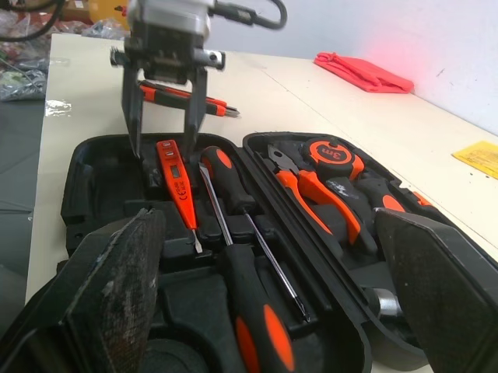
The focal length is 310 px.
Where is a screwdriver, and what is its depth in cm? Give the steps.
Position in the image: (175, 174)
Opposite edges: (173, 199), (191, 193)
Size in the image = sqrt((191 - 173)^2 + (199 - 193)^2) = 19 px
Real size ≈ 1.5 cm
Distance from the camera = focal length * real size / size in the image = 310 * 1.5 / 19 = 24.5 cm
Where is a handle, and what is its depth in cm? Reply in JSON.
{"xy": [223, 174], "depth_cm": 26.4}
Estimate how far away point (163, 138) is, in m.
0.29
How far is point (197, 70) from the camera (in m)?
0.25
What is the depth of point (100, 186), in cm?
24.9
